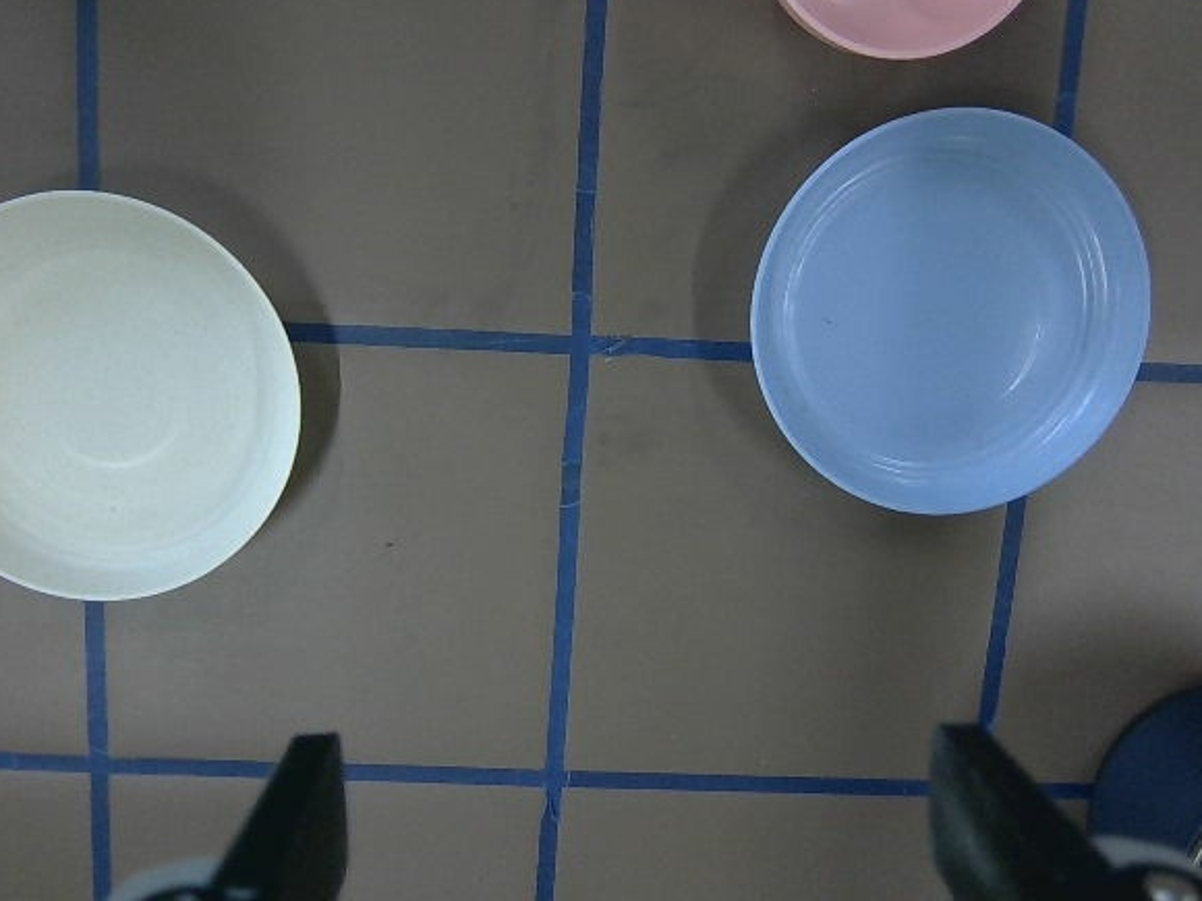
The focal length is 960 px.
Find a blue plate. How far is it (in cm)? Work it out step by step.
Location: (950, 320)
Edges: (805, 457), (1097, 165)
Size in the image = sqrt((1097 - 805)**2 + (457 - 165)**2) = 413 px
Physical size ~ 19.8 cm
Depth = focal length * physical size / size in the image = 960 * 19.8 / 413 = 46.0 cm
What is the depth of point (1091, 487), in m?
0.516
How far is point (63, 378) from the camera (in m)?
0.483
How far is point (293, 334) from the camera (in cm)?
48.9
